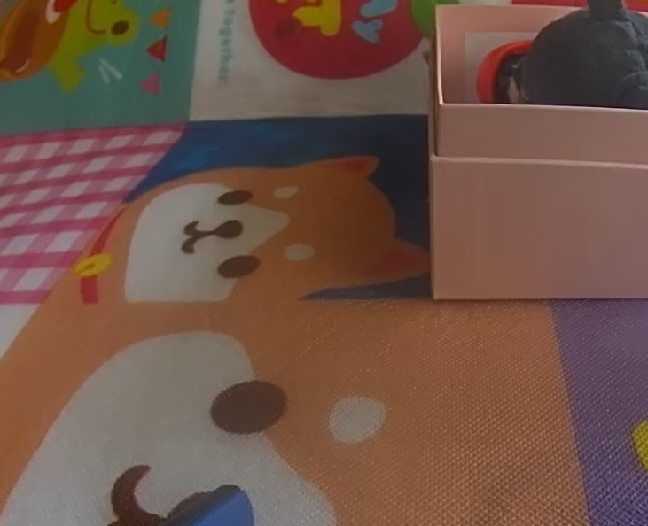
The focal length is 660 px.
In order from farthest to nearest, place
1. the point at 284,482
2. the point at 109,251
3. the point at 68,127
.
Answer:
the point at 68,127
the point at 109,251
the point at 284,482

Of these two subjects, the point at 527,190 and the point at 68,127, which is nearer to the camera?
the point at 527,190

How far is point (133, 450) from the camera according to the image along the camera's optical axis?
17.9 centimetres

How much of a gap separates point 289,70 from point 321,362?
254mm

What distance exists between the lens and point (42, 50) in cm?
43.4

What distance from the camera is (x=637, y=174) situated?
0.184 m

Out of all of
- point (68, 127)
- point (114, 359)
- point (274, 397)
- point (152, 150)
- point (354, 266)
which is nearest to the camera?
point (274, 397)

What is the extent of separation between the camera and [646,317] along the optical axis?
199 mm

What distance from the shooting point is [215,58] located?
410mm

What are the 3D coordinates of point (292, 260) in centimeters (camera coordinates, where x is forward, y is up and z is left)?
(25.5, 0.1, 1.2)

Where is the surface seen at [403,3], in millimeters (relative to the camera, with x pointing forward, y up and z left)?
(390, 162, -43)

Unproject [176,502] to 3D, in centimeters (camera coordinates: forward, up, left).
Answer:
(16.0, -6.0, 4.0)

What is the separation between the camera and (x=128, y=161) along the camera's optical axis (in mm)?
377

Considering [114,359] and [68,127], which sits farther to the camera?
[68,127]

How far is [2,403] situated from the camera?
204mm

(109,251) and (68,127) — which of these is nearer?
(109,251)

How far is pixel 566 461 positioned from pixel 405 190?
0.168m

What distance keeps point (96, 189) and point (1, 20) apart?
0.231 meters

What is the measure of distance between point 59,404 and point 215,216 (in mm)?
123

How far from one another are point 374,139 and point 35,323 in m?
0.201

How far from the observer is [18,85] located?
43.4 centimetres

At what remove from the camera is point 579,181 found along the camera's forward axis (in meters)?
0.189
